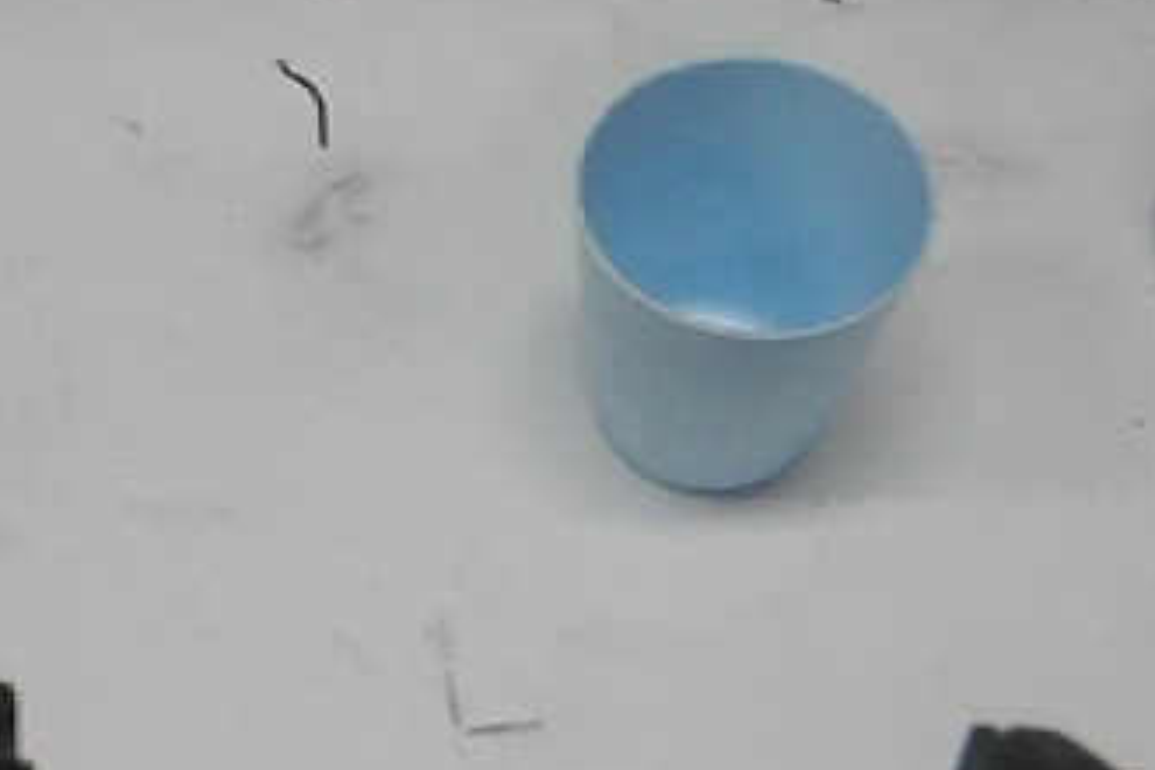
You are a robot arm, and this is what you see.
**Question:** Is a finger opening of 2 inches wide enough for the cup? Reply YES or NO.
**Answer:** NO

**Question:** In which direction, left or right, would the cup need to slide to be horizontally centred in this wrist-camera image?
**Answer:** left

